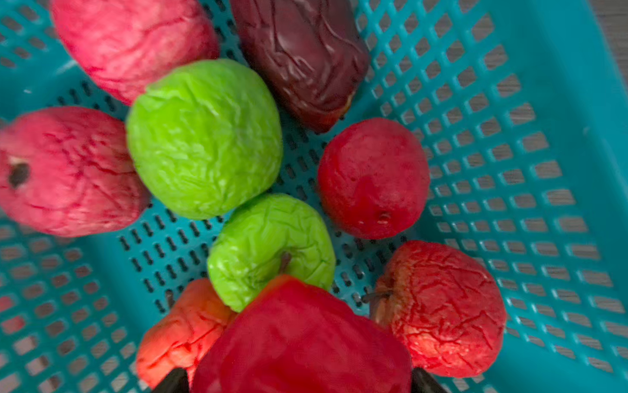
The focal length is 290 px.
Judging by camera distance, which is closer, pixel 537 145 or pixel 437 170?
pixel 537 145

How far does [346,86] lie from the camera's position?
0.142m

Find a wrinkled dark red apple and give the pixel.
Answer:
(301,381)

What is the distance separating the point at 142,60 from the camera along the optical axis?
13.2 cm

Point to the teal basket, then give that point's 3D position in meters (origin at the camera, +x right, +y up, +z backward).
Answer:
(551, 134), at (0.078, 0.019, -0.099)

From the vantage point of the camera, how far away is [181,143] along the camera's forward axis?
0.387 ft

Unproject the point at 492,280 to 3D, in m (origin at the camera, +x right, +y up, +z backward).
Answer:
(0.086, -0.038, -0.139)

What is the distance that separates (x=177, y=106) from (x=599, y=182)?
5.84 inches

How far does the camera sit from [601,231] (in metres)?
0.097

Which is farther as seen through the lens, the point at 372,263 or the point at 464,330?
the point at 372,263

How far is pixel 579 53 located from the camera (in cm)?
8.6

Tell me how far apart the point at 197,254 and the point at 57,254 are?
0.260 ft

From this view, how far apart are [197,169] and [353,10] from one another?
0.374ft

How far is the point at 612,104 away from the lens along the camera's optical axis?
0.281 ft

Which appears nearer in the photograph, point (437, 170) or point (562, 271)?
point (562, 271)

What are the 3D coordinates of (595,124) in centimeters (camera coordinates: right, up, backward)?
(8.0, 1.9, -8.6)

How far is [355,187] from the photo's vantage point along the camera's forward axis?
0.135 meters

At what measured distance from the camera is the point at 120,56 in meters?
0.131

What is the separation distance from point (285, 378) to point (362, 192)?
0.273 feet
